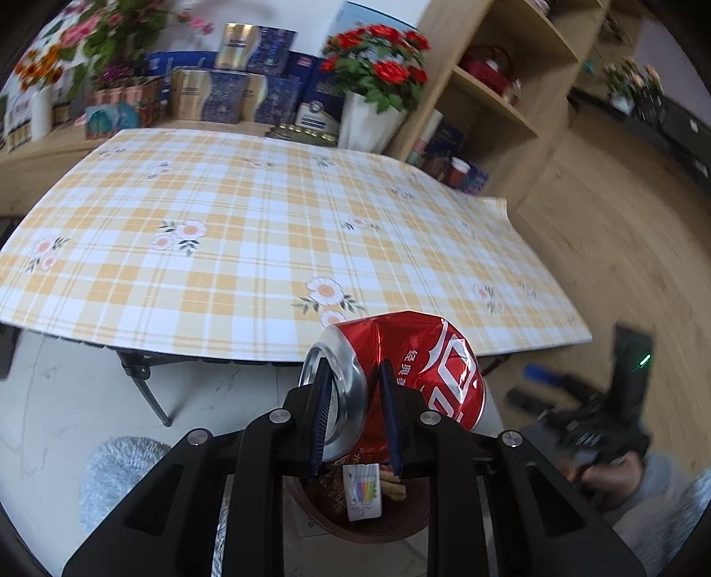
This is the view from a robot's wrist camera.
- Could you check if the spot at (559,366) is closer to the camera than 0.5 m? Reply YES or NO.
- NO
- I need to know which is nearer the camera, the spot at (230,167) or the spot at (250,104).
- the spot at (230,167)
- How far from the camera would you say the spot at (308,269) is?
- 0.298 m
